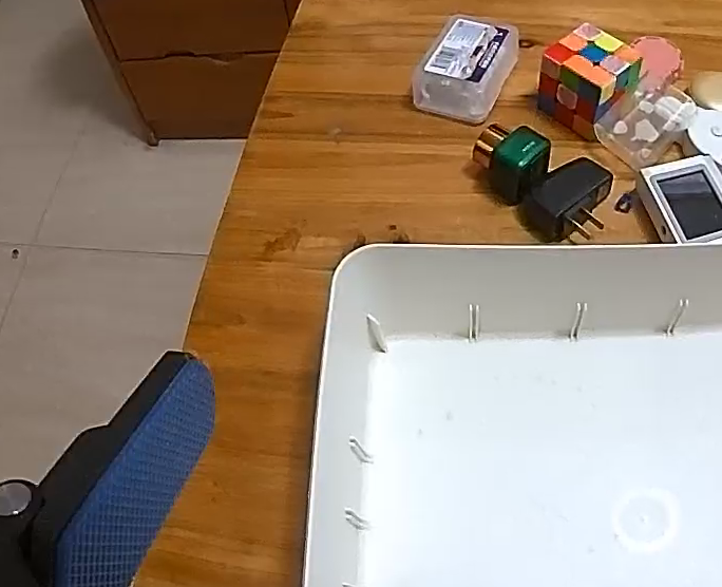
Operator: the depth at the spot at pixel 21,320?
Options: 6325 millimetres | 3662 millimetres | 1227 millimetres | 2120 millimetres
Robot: 1227 millimetres
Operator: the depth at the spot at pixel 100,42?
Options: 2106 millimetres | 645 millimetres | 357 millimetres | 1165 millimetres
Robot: 1165 millimetres
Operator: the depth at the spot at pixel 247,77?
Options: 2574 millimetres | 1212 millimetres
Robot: 1212 millimetres
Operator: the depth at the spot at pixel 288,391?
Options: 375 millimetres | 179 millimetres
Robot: 375 millimetres
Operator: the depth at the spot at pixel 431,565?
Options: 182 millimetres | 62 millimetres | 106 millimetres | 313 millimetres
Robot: 313 millimetres
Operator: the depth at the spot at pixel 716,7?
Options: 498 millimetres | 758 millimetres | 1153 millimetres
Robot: 498 millimetres
